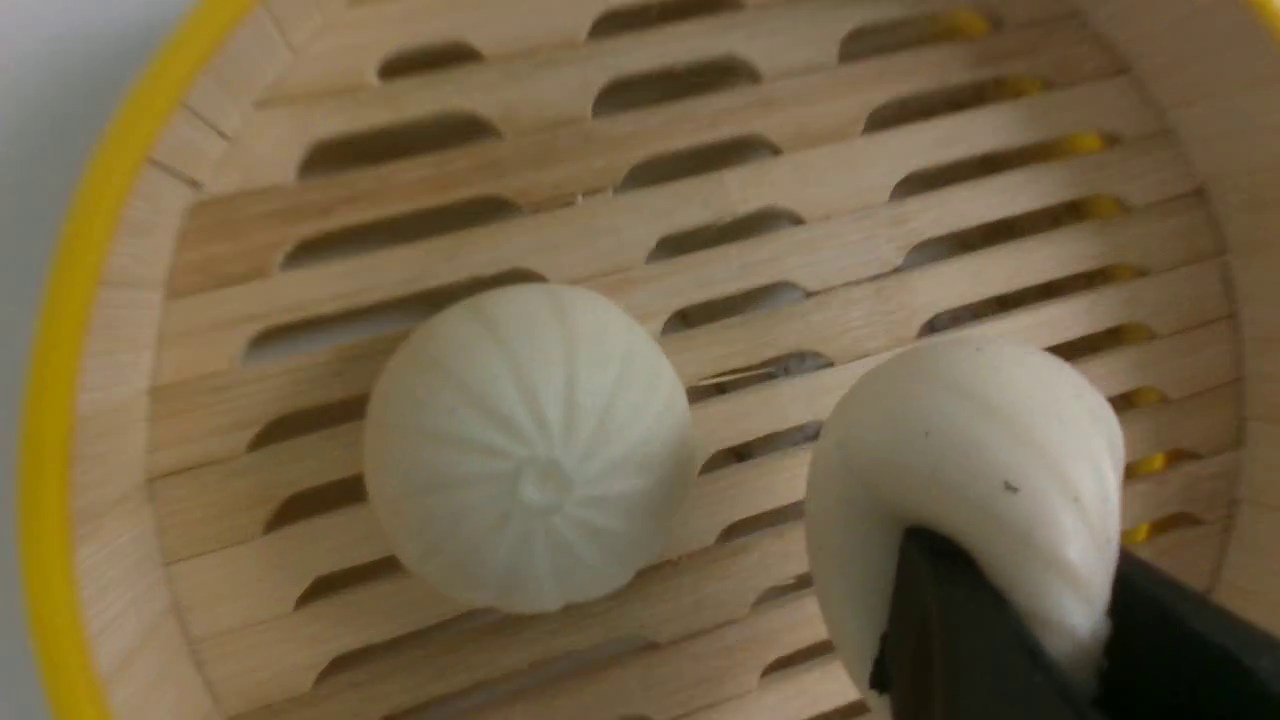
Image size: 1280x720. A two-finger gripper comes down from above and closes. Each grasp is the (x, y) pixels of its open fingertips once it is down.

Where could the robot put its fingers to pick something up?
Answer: [[491, 665], [552, 230]]

